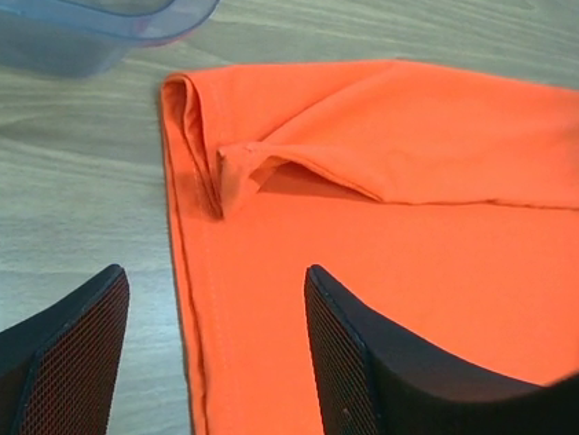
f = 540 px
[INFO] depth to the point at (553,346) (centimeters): 38
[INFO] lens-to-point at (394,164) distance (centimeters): 35
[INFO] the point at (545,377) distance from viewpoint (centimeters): 37
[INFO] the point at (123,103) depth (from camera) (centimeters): 27
